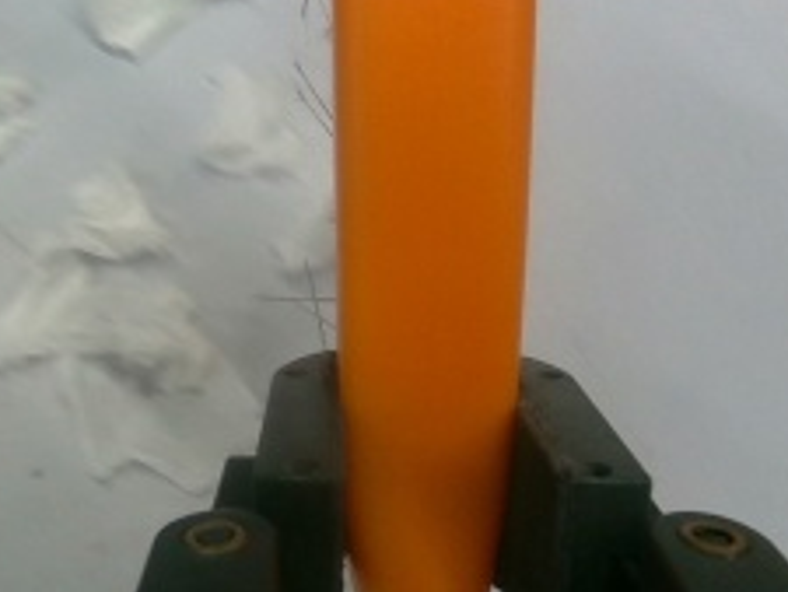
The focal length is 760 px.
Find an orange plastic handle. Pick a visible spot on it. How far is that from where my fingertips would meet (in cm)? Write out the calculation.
Where the fingertips would meet: at (409, 418), depth ~ 11.2 cm
Orange plastic handle: at (436, 12), depth ~ 7.7 cm
Forward = object depth - fingertip depth = 7.7 - 11.2 = -3.5 cm
Right of the fingertips ~ 0.0 cm
Down from the fingertips ~ -4.3 cm
Straight-line distance = sqrt(forward**2 + right**2 + down**2) = sqrt((-3.5)**2 + 0.0**2 + (-4.3)**2) = 5.5 cm
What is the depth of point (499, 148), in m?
0.08
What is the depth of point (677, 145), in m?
0.25
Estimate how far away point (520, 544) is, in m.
0.09
